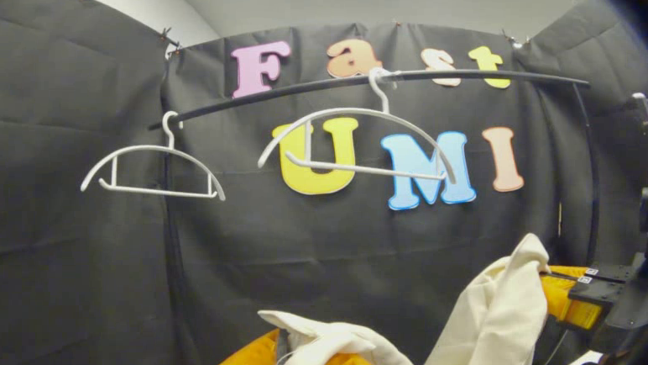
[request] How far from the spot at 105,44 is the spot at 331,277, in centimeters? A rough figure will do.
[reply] 141 cm
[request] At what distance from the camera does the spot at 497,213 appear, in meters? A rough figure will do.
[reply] 0.86 m
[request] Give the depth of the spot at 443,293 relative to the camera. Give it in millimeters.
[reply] 816 mm
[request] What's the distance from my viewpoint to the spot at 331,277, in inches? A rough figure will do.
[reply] 35 in
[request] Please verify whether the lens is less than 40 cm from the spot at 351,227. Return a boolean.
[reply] false
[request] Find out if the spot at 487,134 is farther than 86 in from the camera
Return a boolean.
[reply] false
